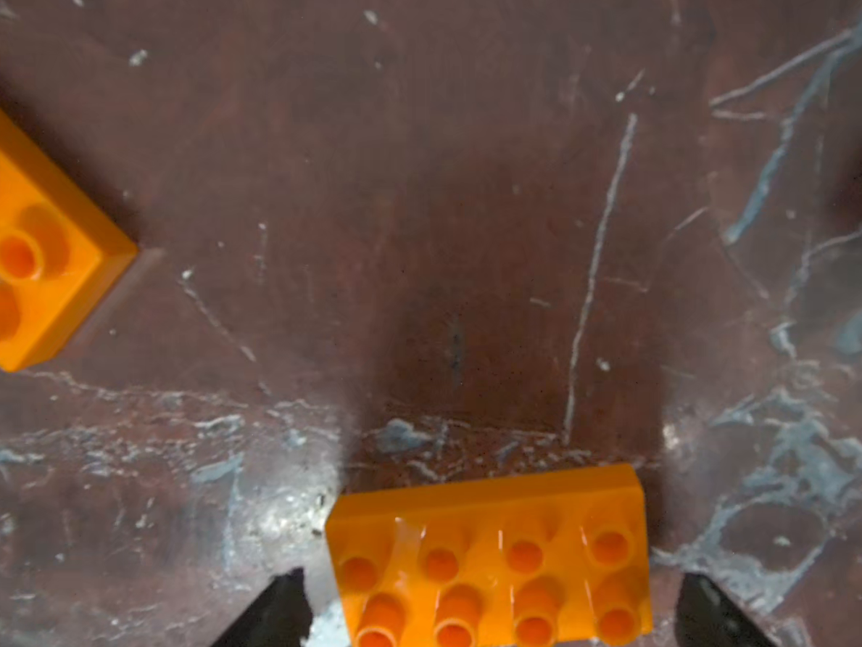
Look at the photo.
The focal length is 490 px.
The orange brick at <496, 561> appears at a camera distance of 3.7 in.
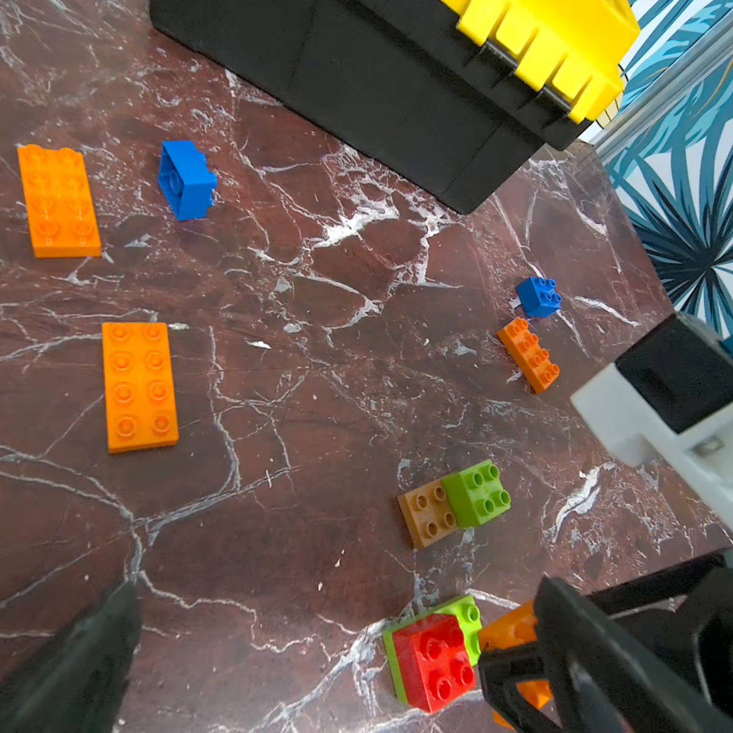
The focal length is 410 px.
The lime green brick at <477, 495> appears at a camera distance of 10.3 in.
